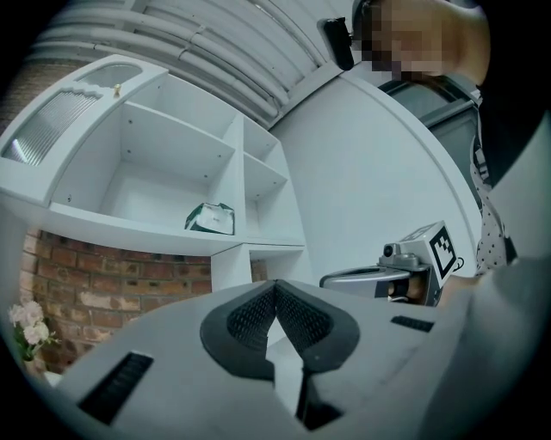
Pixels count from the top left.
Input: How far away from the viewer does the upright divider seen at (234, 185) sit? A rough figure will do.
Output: 0.36 meters
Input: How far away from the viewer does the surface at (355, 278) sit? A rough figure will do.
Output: 0.12 meters
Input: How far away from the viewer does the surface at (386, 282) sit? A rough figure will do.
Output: 0.11 meters
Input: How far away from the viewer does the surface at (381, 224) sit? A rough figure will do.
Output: 0.57 meters
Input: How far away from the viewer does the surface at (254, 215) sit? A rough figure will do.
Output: 0.70 meters
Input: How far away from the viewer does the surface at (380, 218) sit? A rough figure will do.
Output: 0.58 meters
